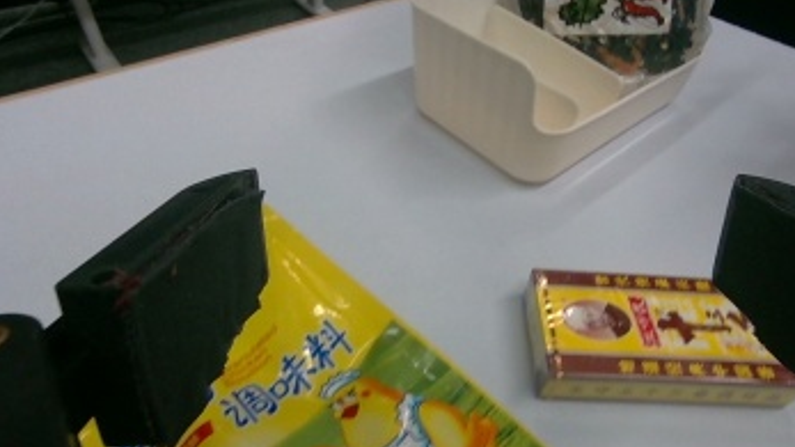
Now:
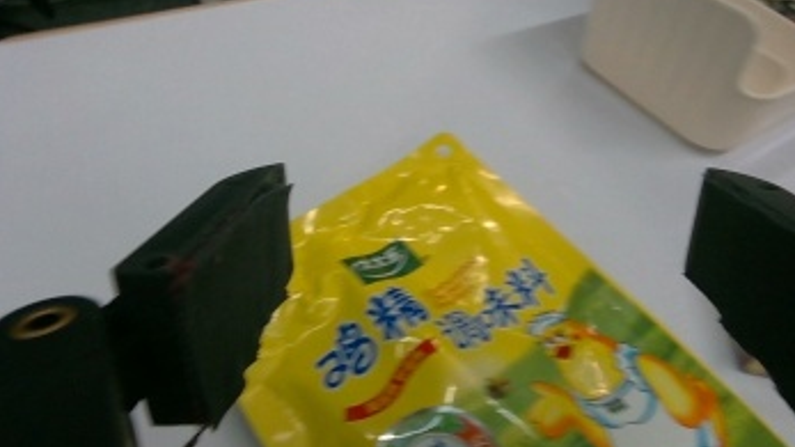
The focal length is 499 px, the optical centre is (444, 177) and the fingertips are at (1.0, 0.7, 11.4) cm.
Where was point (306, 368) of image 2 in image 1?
out of view
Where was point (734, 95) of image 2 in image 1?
[533, 133]
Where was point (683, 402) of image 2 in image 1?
[457, 444]
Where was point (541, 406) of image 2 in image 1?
out of view
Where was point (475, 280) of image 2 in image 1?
[273, 350]
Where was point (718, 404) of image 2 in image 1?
[496, 439]
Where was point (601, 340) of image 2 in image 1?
[388, 393]
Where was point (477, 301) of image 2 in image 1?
[273, 371]
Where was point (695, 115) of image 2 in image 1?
[511, 154]
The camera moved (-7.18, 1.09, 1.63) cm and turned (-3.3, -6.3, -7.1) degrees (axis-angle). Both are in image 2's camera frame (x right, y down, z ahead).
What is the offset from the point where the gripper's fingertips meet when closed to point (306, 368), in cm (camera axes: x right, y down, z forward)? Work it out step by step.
Same point in image 1: out of view, so can't triangulate
Depth by eye ≈ 17.7 cm
Right of the camera = (x - centre x) × depth / focal length = (306 - 444) × 17.7 / 499 = -4.9 cm
Down from the camera = (y - centre y) × depth / focal length = (368 - 177) × 17.7 / 499 = 6.8 cm
From the fingertips = (right, down, depth) - fingertips = (-4.9, 6.8, 17.7) - (1.0, 0.7, 11.4) = (-5.9, 6.1, 6.3) cm
Would closing now pinch that exact spot? no
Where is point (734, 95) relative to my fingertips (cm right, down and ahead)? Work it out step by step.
Same point in image 1: (533, 133)
Lens distortion: small
With the camera's turn undone = (533, 133) rotated by (3.3, 6.3, 7.1) degrees = (598, 118)
Shift in x = 598 - 734 = -136 px
Pixels from centre = 598 - 444 = 154 px
Depth = (focal length × move right - pixels from centre × move ahead) / shift = (499 × (-7.18) - 154 × 1.63) / (-136) = (-3582.82 - 251.02) / (-136) = -3833.84 / (-136) = 28.2 cm
Right of the camera = (x - centre x) × depth / focal length = (734 - 444) × 28.2 / 499 = 16.4 cm
Down from the camera = (y - centre y) × depth / focal length = (95 - 177) × 28.2 / 499 = -4.6 cm
From the fingertips = (right, down, depth) - fingertips = (16.4, -4.6, 28.2) - (1.0, 0.7, 11.4) = (15.4, -5.3, 16.8) cm
Would closing now pinch that exact spot? no
